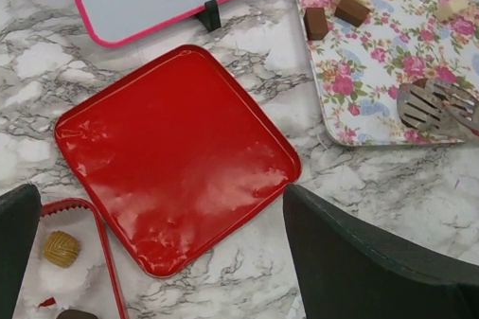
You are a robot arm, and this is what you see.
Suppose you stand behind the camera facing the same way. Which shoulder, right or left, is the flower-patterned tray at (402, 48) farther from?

left

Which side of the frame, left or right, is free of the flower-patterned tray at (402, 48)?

left

